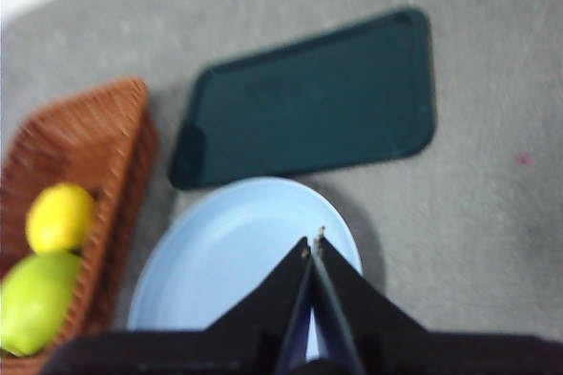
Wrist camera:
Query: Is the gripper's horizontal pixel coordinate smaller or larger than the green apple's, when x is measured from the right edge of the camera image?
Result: smaller
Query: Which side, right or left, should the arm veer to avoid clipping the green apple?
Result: right
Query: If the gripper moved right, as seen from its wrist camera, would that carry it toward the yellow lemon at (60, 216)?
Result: no
